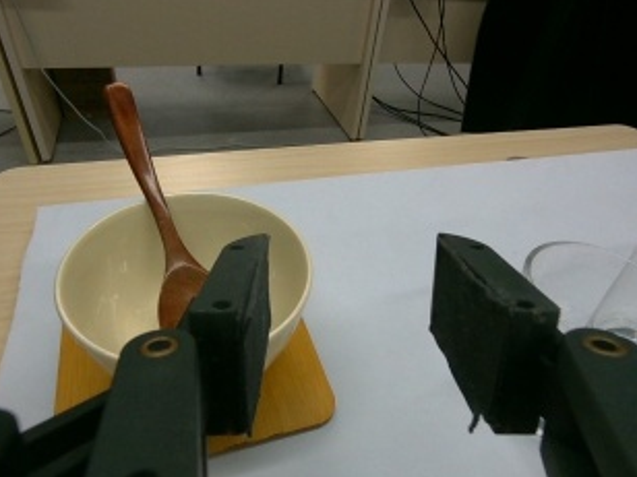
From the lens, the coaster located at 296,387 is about 247 millimeters away.
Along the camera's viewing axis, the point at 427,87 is 2369 millimeters out.
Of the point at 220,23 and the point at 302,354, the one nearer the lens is the point at 302,354.
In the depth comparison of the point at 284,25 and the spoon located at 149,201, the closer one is the spoon located at 149,201.
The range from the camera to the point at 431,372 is 268 millimeters.
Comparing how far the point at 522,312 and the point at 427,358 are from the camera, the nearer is the point at 522,312.
